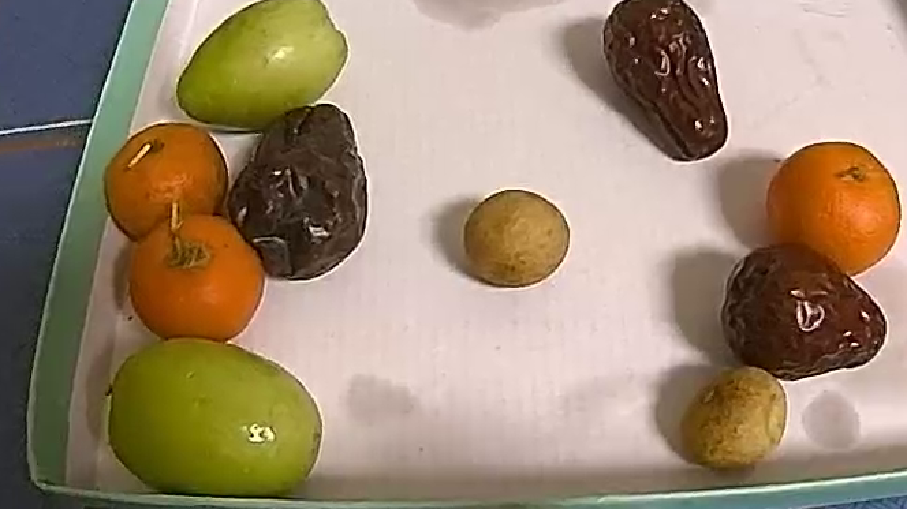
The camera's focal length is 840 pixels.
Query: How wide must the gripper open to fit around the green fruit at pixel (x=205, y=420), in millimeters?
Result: 35
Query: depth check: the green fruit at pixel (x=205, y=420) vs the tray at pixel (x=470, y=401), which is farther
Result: tray
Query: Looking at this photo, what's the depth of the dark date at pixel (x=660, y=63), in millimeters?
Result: 237
